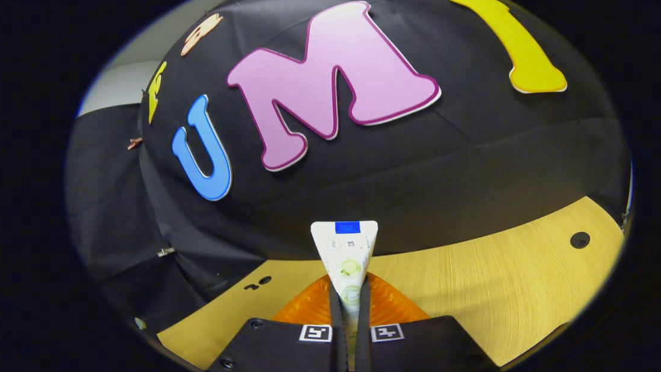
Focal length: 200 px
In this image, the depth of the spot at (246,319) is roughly 0.353 meters.
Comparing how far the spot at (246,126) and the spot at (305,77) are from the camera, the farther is the spot at (246,126).
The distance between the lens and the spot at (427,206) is 0.312 meters.
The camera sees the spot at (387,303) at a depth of 0.085 meters.
